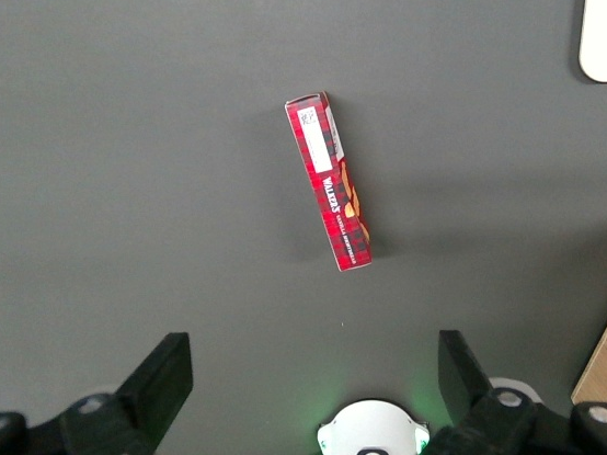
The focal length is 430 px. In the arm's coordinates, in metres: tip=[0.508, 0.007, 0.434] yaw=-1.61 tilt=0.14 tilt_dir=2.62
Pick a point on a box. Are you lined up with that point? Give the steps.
Box: at (309, 112)
Where the gripper would land: (351, 145)
Gap right in the picture ≈ -0.044 m
Gap up in the picture ≈ 0.052 m
Picture right, in the arm's axes = (cos(yaw), sin(yaw)) = (cos(-1.61), sin(-1.61)) = (-0.039, -0.999)
Picture up, in the arm's axes = (-sin(yaw), cos(yaw)) = (0.999, -0.039)
Move = gap right * picture right + gap up * picture up = -0.044 * (-0.039, -0.999) + 0.052 * (0.999, -0.039) = (0.054, 0.042) m
New position = tip + move = (0.508, 0.007) + (0.054, 0.042) = (0.562, 0.049) m
Length of the move = sqrt(0.054^2 + 0.042^2) = 0.068 m
Lined up (within 0.02 m)? 0.068 >= 0.02, so no
